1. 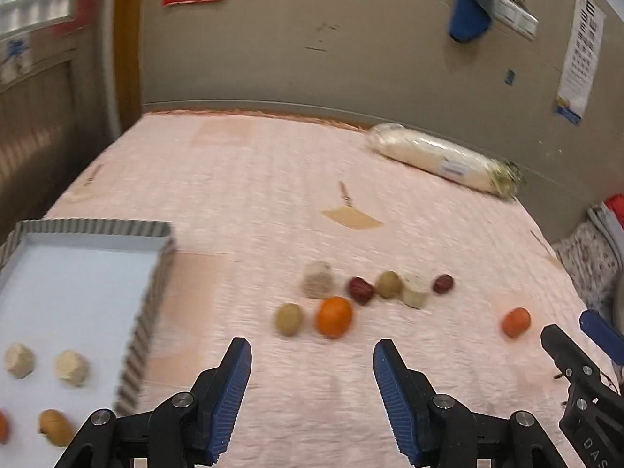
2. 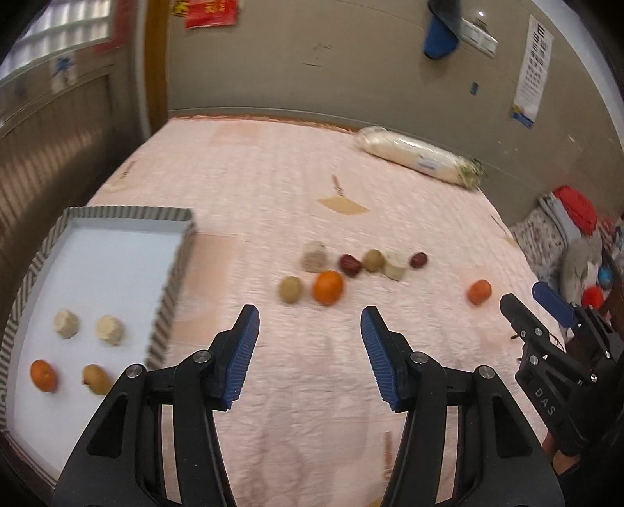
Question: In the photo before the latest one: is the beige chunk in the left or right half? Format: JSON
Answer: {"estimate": "left"}

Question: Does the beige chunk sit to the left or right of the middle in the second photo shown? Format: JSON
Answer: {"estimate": "left"}

